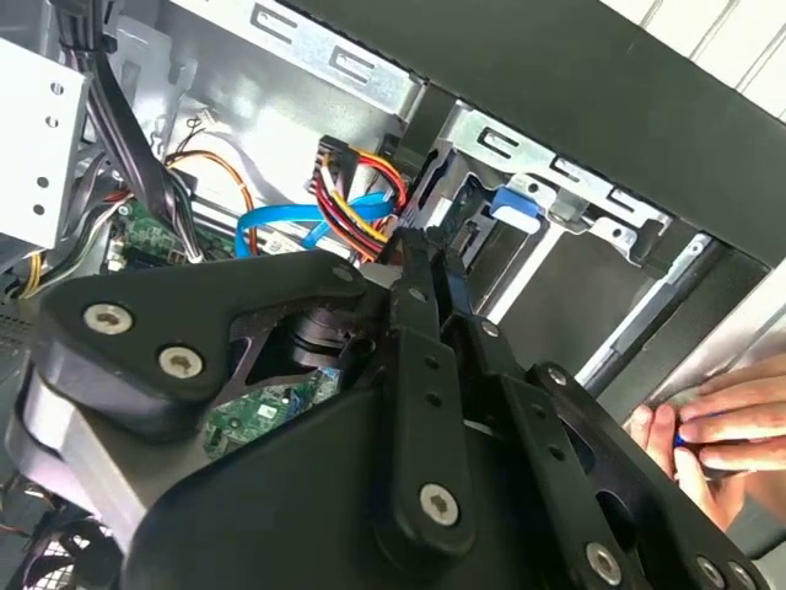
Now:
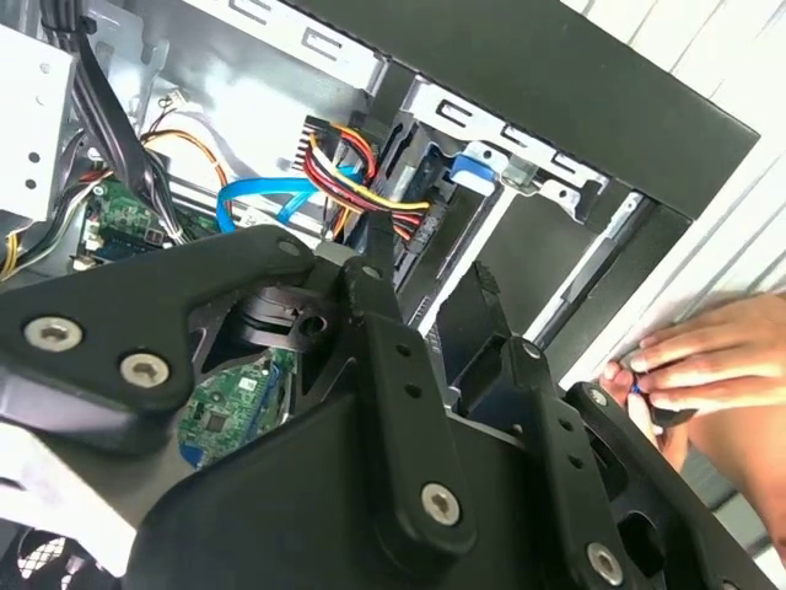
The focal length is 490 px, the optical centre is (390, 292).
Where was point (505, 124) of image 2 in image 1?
[555, 156]
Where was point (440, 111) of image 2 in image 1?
[482, 140]
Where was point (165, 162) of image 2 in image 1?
[190, 184]
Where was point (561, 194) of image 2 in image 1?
[615, 233]
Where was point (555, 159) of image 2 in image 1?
[611, 195]
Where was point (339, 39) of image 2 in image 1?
[371, 60]
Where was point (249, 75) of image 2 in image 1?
[279, 96]
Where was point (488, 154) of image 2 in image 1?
[534, 187]
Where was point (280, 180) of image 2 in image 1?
[305, 207]
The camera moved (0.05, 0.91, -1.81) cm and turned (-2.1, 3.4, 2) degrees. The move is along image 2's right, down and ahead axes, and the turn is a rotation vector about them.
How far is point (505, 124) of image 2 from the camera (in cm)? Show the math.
In image 1: (555, 156)
Lens distortion: small
Corrected for the turn = (555, 156) rotated by (2.1, -3.4, -2) degrees = (520, 134)
Parallax in x = 520 - 505 = 15 px
Pixels from centre = 520 - 390 = 130 px
Depth = (focal length · move right - pixels from centre · move ahead) / parallax = (490 · 0.05 - 130 · (-1.81)) / 15 = (24.5 - (-235.3)) / 15 = 259.8 / 15 = 17.3 cm
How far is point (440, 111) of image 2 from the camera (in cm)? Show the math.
In image 1: (482, 140)
Lens distortion: small
Corrected for the turn = (482, 140) rotated by (2.1, -3.4, -2) degrees = (447, 119)
Parallax in y = 119 - 111 = 8 px, too small to triangulate
Estimated depth ≈ 15.9 cm
